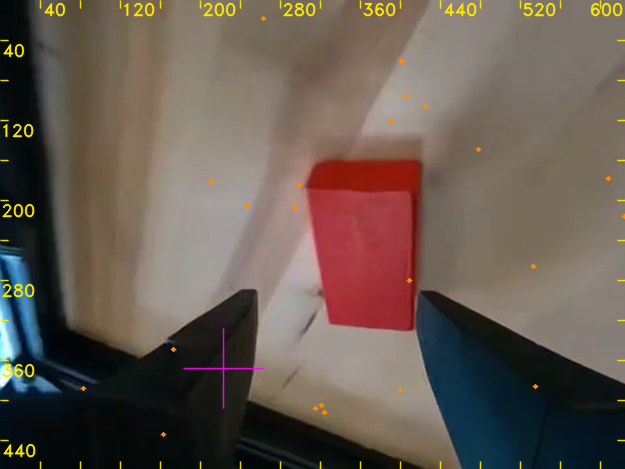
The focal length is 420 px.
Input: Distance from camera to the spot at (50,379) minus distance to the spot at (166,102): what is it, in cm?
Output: about 10.1 centimeters
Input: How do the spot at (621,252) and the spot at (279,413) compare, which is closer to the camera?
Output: the spot at (621,252)
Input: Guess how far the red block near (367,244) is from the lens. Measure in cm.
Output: about 12.4 centimeters
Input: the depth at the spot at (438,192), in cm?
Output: about 12.6 centimeters
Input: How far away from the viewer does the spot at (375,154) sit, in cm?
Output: about 12.2 centimeters
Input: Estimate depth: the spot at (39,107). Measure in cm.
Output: about 13.4 centimeters
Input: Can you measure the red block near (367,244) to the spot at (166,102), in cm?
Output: about 7.3 centimeters
